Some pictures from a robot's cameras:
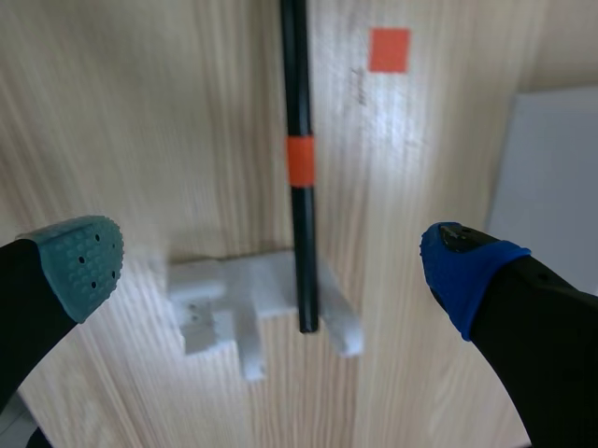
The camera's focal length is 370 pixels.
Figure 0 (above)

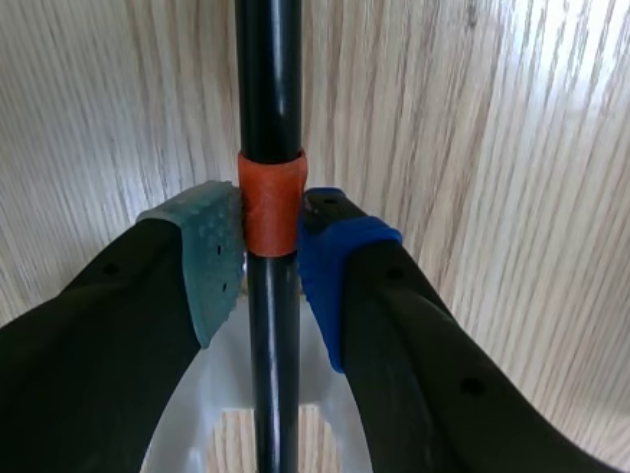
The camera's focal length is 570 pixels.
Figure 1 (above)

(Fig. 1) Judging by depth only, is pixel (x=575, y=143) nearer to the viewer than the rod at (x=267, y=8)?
no
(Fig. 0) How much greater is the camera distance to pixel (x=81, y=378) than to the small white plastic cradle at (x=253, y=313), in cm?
about 3.3 cm
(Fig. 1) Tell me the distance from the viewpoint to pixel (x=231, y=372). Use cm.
about 14.3 cm
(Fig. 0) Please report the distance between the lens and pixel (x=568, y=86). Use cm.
about 20.2 cm
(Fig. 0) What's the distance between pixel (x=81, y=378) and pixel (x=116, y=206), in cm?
about 11.1 cm
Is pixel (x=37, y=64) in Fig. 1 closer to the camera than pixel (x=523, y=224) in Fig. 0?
yes
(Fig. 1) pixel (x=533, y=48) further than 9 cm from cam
yes
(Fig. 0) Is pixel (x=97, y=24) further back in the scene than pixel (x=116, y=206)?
no
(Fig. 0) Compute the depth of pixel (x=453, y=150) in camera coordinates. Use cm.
about 20.1 cm
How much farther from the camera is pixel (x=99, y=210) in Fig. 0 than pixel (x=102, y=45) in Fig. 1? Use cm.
4.8 cm
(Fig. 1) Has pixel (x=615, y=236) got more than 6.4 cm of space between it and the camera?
yes
